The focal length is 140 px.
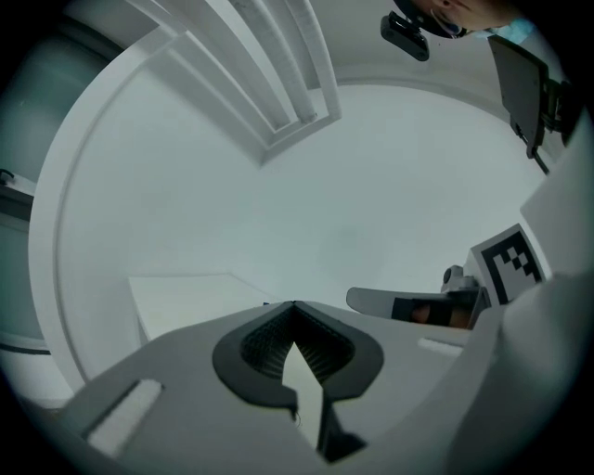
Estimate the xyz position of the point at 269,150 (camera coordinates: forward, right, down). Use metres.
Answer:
(1.001, -0.215, -0.680)

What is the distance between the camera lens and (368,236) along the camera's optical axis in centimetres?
64.7

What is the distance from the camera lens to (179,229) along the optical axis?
572mm

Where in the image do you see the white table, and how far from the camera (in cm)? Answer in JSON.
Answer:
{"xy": [176, 298], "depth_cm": 41.8}

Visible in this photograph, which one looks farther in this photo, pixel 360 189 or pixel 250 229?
pixel 250 229

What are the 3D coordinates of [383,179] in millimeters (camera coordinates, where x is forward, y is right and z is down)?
(661, 473, -310)

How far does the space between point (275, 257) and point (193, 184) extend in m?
0.596

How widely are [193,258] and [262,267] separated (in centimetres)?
39.9

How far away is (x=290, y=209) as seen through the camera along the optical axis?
83.1 centimetres

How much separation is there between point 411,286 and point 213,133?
128.2 cm

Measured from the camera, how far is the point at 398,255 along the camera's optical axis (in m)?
0.579

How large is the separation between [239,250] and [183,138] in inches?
28.70

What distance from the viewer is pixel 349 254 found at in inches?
26.28

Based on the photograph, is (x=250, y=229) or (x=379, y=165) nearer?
(x=379, y=165)

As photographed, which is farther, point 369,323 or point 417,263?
point 417,263

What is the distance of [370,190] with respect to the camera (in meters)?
0.679

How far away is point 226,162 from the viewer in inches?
28.87

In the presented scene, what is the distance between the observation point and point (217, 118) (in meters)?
0.585
